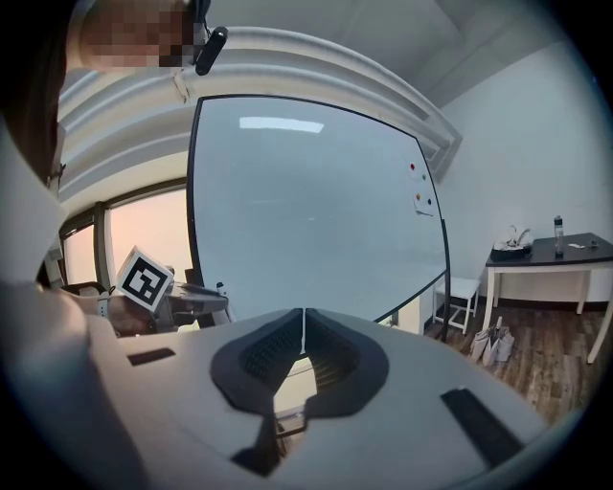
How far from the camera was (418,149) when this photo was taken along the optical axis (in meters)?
0.700

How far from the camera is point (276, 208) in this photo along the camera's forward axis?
1.244 feet

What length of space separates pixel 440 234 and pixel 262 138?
1.018 metres

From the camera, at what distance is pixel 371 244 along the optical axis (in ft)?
1.576

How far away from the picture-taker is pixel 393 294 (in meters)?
0.504

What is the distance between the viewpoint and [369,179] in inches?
19.92

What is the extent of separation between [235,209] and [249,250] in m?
0.112

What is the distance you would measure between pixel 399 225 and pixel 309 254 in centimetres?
42.0

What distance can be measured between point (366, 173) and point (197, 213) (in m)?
0.570

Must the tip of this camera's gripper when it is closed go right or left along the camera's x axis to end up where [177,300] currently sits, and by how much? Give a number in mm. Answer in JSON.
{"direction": "left", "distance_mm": 197}

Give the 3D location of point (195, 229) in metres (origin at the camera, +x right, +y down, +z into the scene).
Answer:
(-0.275, -0.027, 0.306)

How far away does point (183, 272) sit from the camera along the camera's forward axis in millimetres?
850

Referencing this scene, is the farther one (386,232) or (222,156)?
(386,232)

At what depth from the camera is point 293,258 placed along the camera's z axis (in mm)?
385

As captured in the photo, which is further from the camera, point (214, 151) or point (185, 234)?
point (185, 234)

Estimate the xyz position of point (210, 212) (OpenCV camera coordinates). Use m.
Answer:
(-0.243, -0.069, 0.320)

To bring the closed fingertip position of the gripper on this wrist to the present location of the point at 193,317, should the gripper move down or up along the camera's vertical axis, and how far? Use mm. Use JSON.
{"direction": "down", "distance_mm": 88}

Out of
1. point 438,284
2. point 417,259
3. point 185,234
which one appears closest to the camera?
point 417,259

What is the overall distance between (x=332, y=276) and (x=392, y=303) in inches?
12.24

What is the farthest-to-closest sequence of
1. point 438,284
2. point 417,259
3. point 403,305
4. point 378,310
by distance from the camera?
point 438,284 → point 417,259 → point 403,305 → point 378,310

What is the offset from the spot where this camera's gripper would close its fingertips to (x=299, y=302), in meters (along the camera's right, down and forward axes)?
(-0.015, 0.120, 0.272)

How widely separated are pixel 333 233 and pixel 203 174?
40.5 cm

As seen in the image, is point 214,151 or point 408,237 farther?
point 408,237

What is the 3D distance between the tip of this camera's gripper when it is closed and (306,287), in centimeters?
29.4

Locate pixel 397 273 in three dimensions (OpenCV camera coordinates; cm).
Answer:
(36.7, 13.4, 52.1)

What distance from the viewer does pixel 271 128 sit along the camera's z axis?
390 millimetres

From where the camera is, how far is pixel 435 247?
2.131ft
